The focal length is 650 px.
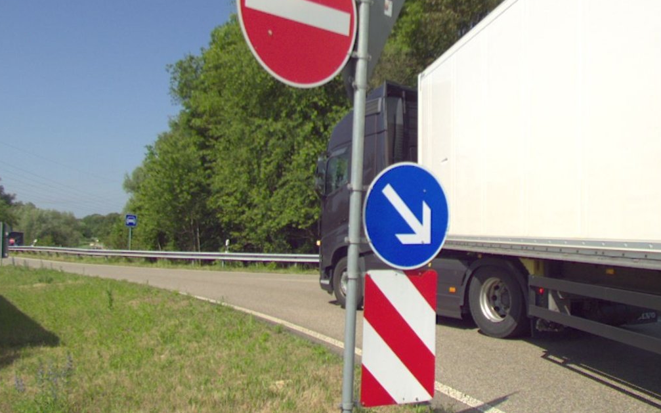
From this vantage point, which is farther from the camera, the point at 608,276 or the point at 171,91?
the point at 171,91

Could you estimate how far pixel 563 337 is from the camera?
7.68 m

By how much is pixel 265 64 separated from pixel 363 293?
350 inches

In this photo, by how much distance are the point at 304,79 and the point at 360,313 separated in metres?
8.52

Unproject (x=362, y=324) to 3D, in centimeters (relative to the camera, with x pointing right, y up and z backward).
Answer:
(48, -174, -990)

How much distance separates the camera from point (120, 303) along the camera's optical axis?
12.5 metres

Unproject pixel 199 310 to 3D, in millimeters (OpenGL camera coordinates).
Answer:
(-2110, -1640, -10548)

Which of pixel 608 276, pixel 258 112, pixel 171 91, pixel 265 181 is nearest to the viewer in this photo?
pixel 608 276

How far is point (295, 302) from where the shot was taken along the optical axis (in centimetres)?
1353

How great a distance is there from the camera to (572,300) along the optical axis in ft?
25.2

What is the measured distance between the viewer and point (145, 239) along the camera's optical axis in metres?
44.6

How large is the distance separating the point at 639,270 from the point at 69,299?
10.9 meters

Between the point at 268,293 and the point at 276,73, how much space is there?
520 inches

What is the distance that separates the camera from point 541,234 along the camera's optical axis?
276 inches

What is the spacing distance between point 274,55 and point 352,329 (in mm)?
6757

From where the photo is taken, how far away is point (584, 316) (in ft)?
24.6

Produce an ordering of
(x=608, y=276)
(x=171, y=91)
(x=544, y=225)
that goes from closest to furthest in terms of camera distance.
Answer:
(x=608, y=276), (x=544, y=225), (x=171, y=91)

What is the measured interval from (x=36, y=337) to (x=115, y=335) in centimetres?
96

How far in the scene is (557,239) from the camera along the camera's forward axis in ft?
22.0

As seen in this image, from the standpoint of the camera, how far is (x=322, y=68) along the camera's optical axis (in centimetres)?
357

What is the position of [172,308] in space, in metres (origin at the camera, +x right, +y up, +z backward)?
(-2.67, -1.69, -11.10)

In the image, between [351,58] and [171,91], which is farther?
[171,91]

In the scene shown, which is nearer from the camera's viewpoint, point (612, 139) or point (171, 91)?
point (612, 139)
